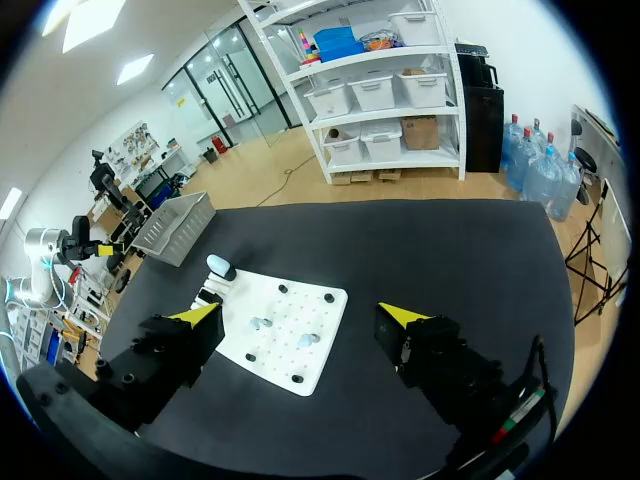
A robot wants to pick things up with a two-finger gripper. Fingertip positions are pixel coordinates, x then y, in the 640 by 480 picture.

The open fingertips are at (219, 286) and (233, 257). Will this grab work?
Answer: Yes

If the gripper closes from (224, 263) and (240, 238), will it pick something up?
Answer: No

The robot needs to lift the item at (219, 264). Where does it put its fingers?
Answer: [[217, 280], [230, 260]]

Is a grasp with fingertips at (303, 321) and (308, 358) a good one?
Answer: Yes

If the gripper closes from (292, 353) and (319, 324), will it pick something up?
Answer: No

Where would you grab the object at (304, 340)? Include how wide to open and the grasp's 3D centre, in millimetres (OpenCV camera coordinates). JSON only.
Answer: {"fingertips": [[306, 323], [309, 354]], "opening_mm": 45, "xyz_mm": [1, 140, 255]}

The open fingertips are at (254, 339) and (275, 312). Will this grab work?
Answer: Yes

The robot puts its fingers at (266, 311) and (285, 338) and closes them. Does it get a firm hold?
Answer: No

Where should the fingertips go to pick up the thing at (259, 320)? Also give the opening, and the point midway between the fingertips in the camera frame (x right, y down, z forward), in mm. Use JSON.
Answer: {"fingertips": [[254, 344], [273, 306]], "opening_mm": 68, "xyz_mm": [-63, 136, 287]}

